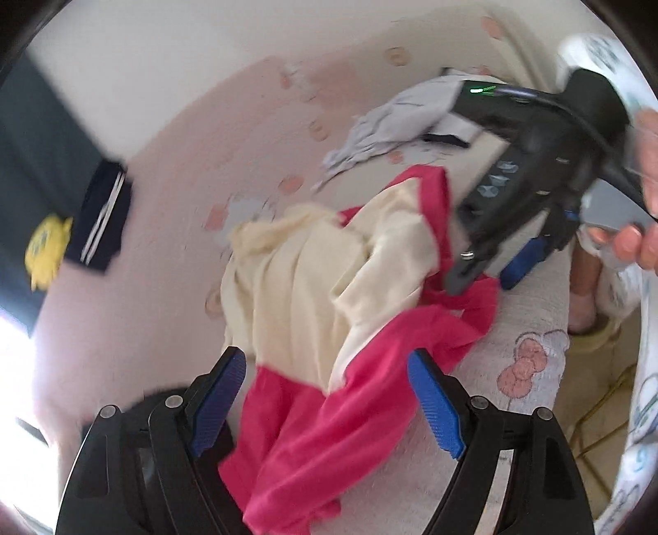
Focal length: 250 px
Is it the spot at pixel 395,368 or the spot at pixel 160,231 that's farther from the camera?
spot at pixel 160,231
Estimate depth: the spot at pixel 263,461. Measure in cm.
16.9
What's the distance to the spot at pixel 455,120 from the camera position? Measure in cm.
30.0
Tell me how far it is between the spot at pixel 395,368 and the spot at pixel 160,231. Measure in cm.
55.4
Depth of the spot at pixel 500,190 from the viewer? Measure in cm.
9.1
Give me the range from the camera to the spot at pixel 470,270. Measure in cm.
13.4
